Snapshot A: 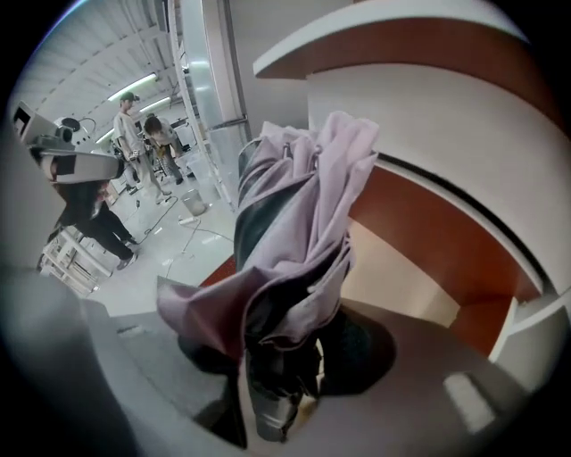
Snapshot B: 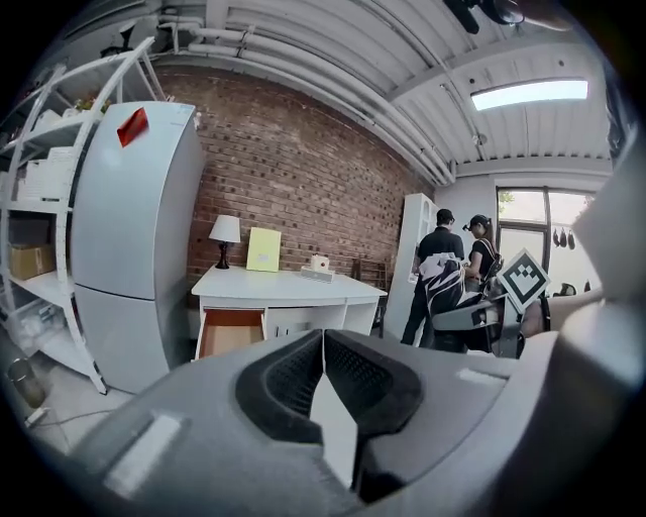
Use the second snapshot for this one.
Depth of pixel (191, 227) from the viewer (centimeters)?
About 88.3 centimetres.
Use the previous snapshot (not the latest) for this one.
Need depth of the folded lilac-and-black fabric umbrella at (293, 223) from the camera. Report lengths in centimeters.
About 6.1 centimetres.
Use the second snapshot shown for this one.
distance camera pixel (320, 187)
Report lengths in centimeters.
About 133.3 centimetres.
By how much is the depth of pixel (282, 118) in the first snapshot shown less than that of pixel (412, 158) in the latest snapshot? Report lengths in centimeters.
150.8 centimetres.
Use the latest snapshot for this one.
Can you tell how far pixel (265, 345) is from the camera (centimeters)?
About 8.0 centimetres.
